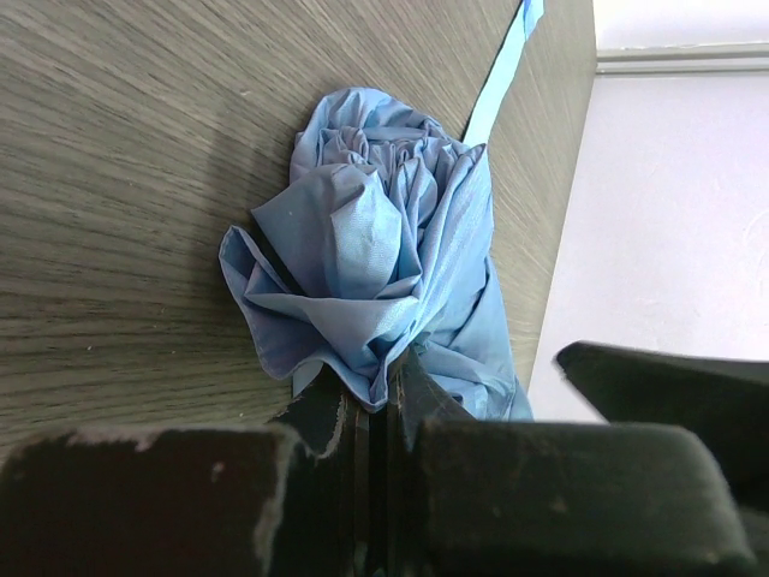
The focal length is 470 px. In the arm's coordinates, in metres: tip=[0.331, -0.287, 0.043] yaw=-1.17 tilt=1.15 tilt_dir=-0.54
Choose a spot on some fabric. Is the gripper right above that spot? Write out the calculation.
Fabric: pixel (380, 227)
Spot straight below the gripper: (294, 330)
Offset right in the picture ≈ -0.024 m (measured in the arm's xy plane; from this camera angle, the point appears right of the landing spot)
Offset up in the picture ≈ 0.044 m
Picture right, in the arm's axes = (cos(yaw), sin(yaw)) = (cos(-1.17), sin(-1.17)) = (0.390, -0.921)
Picture up, in the arm's axes = (-sin(yaw), cos(yaw)) = (0.921, 0.390)
Move = offset right × picture right + offset up × picture up = -0.024 × (0.390, -0.921) + 0.044 × (0.921, 0.390) = (0.031, 0.039) m
New position = tip + move = (0.331, -0.287) + (0.031, 0.039) = (0.362, -0.248) m
Distance to move = √(0.031² + 0.039²) = 0.050 m
Lined up (within 0.02 m)? 0.050 ≥ 0.02, so no
